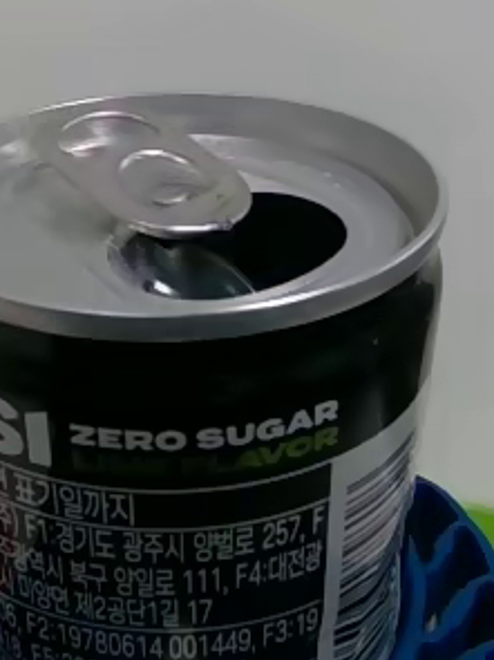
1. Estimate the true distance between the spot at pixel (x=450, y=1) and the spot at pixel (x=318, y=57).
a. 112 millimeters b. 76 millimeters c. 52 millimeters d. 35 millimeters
b
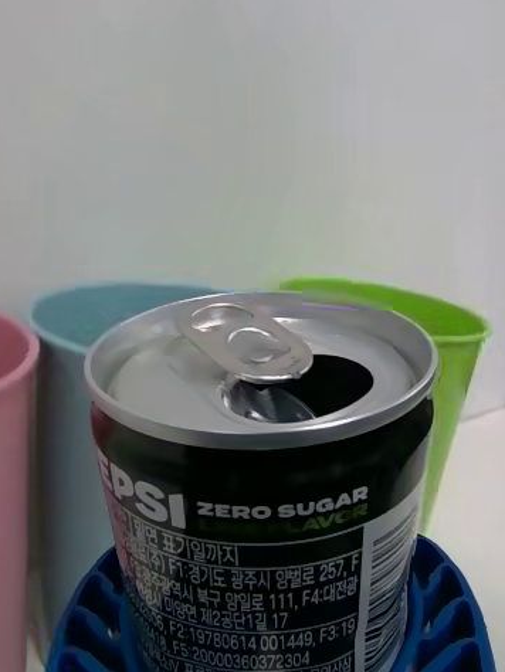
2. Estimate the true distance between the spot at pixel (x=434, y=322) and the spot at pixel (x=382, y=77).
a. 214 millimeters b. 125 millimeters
a
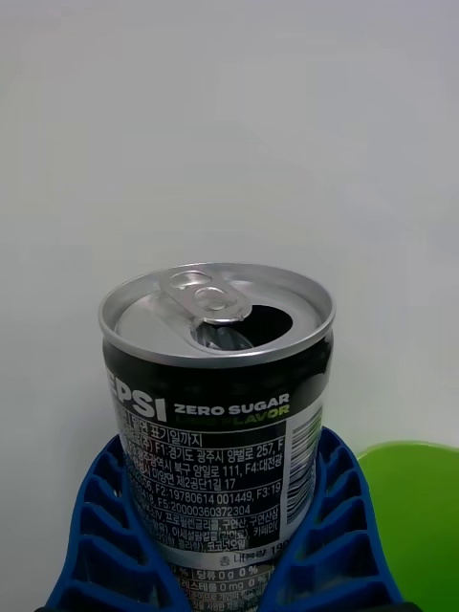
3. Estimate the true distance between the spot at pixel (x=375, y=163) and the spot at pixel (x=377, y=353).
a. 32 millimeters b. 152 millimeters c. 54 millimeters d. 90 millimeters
b
